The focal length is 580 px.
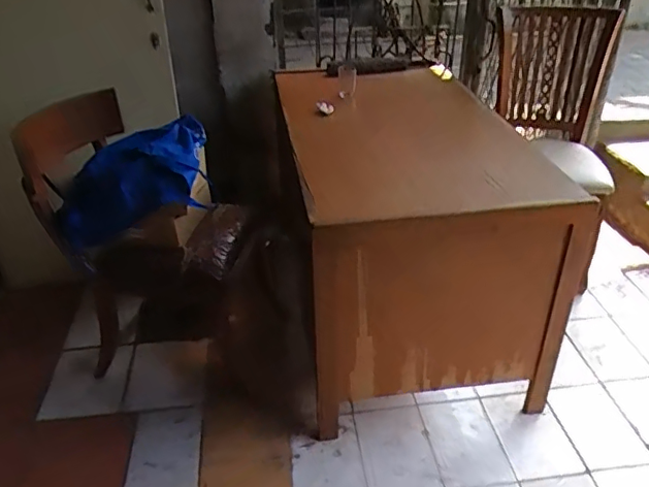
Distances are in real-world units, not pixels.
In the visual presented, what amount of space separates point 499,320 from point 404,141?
660mm

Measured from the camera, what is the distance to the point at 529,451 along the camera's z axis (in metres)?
1.656

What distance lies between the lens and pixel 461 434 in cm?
173.2

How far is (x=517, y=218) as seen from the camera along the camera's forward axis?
1.333m

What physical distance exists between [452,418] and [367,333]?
0.495 meters

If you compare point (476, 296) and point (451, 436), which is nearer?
point (476, 296)

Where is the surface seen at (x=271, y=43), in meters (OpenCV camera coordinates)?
(-0.215, -0.816, 2.358)

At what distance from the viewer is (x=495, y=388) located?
1835 millimetres

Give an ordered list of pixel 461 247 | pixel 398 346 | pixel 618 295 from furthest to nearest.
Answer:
1. pixel 618 295
2. pixel 398 346
3. pixel 461 247

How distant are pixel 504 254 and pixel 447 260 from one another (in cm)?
13.9

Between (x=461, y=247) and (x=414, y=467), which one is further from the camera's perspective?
(x=414, y=467)

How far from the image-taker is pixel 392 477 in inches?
63.24

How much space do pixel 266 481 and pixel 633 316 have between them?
1.472 m

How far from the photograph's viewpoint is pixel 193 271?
1680 mm

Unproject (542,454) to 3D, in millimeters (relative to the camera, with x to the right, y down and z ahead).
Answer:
(624, 605, 1655)

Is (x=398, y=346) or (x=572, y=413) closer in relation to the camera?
(x=398, y=346)

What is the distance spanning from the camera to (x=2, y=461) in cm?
170.5

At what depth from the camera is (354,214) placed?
71.33 inches

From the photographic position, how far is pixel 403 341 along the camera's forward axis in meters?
1.519

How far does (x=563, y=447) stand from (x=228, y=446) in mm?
972

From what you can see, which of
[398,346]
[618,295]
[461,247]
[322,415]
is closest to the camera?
[461,247]

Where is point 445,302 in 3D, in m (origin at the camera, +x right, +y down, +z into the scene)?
(0.303, 0.149, 1.450)

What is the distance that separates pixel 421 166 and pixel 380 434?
834 millimetres
